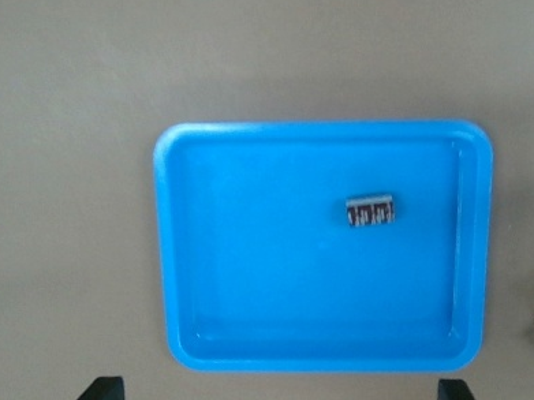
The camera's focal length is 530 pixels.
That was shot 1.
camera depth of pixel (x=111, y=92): 55.4 cm
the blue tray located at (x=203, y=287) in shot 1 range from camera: 58.3 cm
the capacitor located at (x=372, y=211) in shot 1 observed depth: 52.7 cm
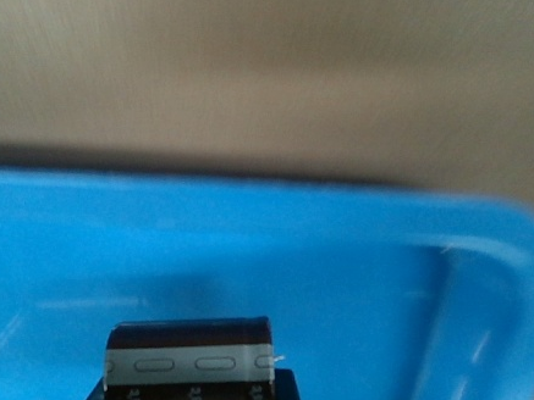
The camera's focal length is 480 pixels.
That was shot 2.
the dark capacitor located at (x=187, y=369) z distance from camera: 12.6 cm
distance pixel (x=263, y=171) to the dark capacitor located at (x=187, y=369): 6.6 cm
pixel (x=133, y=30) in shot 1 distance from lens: 54.0 cm
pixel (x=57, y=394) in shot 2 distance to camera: 18.4 cm
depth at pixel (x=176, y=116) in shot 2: 14.7 cm
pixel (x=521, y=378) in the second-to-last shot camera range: 57.0 cm
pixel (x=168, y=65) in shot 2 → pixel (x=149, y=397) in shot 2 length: 9.6 cm
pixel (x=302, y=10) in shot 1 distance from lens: 52.0 cm
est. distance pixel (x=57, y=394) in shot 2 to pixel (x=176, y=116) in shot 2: 12.7 cm
